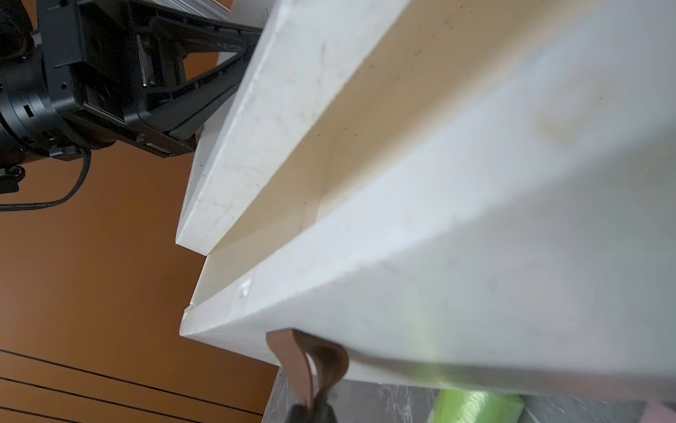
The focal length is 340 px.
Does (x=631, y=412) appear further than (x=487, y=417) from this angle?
No

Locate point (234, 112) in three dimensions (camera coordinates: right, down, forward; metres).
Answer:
(-0.032, -0.028, 0.102)

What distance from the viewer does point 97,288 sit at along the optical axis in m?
0.520

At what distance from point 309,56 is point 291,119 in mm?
19

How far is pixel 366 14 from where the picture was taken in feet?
0.219

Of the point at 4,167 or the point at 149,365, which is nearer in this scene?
the point at 4,167

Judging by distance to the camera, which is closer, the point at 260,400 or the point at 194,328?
the point at 194,328

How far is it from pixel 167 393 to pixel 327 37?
2.176 ft

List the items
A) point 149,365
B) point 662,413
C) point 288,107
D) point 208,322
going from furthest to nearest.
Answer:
point 149,365 → point 662,413 → point 208,322 → point 288,107

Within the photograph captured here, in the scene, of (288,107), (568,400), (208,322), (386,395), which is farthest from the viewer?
(386,395)

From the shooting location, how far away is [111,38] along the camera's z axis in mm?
184

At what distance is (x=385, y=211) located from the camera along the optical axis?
0.167ft

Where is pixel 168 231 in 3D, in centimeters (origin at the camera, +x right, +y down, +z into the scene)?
(-30.2, 3.4, 57.4)

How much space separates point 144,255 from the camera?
55.5 cm

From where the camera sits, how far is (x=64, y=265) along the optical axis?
0.501 metres

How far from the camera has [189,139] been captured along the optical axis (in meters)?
0.222

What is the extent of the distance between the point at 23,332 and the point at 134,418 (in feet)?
0.710

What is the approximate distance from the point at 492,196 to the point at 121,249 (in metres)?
0.634

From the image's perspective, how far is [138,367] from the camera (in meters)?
0.541

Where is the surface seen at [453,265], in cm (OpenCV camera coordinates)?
(1.5, 0.7, 4.6)

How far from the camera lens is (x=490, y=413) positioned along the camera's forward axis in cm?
22.4

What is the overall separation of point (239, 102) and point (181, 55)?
0.498ft

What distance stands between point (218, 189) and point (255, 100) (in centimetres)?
5.1
